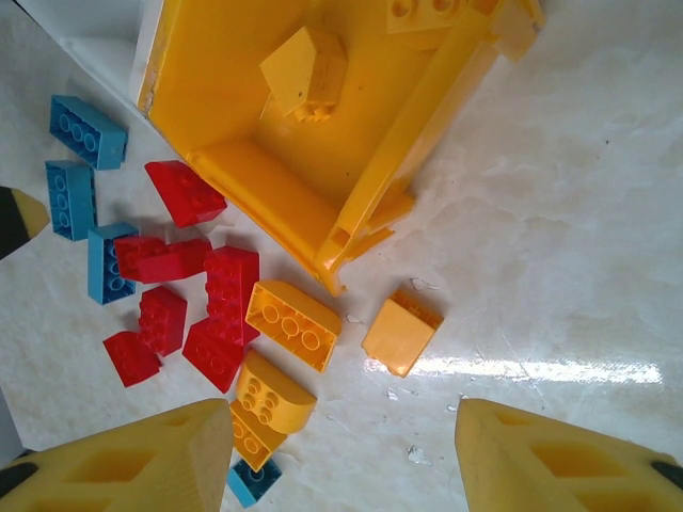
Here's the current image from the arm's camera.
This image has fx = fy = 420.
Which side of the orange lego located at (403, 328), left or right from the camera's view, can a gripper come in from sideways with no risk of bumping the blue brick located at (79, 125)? right
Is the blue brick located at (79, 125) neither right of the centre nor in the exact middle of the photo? yes
